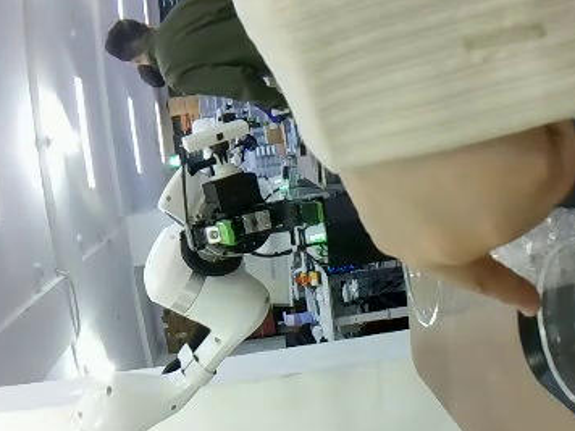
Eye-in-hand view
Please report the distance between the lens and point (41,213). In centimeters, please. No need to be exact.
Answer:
~370 cm
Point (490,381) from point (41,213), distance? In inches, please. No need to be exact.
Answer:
~136 in
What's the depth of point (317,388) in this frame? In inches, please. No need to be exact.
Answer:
~57 in
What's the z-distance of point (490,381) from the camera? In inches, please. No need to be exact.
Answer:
~34 in
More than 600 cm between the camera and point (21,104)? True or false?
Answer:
false
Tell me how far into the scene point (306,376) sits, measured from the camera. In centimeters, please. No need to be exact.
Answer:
~145 cm
